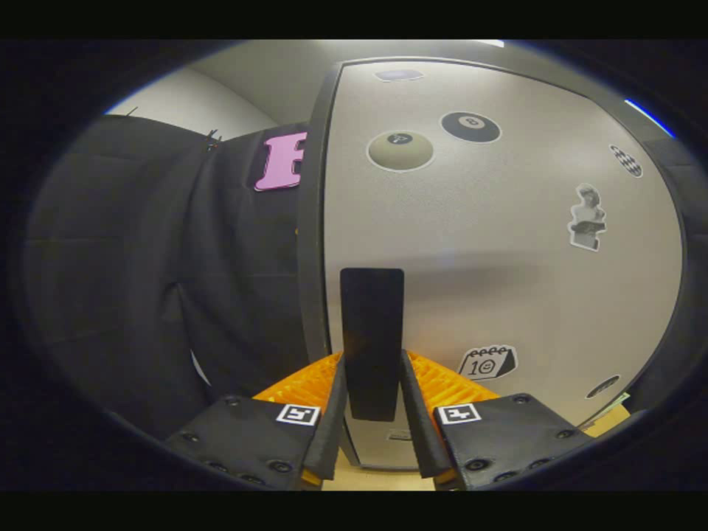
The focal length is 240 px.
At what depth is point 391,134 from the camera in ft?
0.457

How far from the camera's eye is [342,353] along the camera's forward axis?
0.136 meters

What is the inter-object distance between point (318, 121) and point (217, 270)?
1.560ft

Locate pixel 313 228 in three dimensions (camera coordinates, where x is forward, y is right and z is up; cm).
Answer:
(14.7, -2.5, 2.6)

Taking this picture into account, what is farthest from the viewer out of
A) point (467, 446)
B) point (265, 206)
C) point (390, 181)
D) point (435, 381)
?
point (265, 206)

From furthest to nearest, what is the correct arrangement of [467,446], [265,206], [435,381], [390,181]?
1. [265,206]
2. [390,181]
3. [435,381]
4. [467,446]

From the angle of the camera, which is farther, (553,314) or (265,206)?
(265,206)

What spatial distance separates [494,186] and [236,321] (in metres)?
0.556

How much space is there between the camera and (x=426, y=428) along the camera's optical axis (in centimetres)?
6.2

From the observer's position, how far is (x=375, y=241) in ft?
0.465

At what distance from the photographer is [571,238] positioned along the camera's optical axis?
4.53 inches

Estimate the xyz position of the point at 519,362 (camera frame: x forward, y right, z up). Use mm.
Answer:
(130, 118, -75)

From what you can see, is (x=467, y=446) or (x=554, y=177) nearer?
(x=467, y=446)

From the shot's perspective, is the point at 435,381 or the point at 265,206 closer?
the point at 435,381

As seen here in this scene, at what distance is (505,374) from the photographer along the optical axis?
0.132 metres

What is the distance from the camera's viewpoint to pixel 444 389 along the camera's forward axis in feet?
0.294

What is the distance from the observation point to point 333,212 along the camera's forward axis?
0.147 meters

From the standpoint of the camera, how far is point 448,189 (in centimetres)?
13.2

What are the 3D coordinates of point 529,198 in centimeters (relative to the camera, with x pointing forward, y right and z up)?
(12.1, 11.1, 5.3)

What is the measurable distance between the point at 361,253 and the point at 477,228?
0.072 metres

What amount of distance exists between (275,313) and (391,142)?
470mm

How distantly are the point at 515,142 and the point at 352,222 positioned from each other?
0.134 metres
